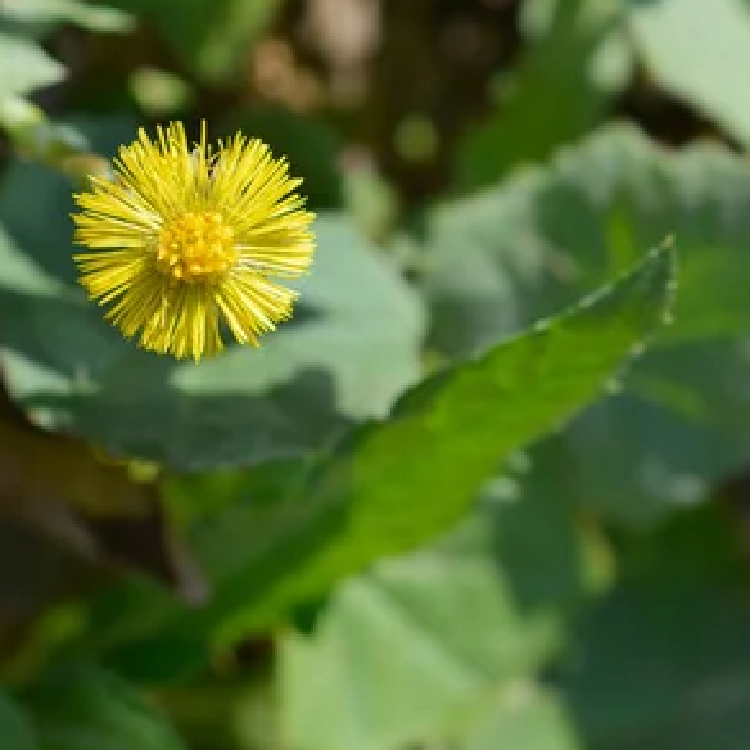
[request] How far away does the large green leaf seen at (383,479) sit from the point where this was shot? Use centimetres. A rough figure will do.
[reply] Its depth is about 30 cm.
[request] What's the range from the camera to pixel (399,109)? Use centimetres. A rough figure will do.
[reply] About 42 cm.
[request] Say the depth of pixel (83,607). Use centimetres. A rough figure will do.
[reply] 34 cm.
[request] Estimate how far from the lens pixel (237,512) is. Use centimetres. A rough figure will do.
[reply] Around 32 cm.
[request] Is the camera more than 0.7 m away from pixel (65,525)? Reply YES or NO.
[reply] NO
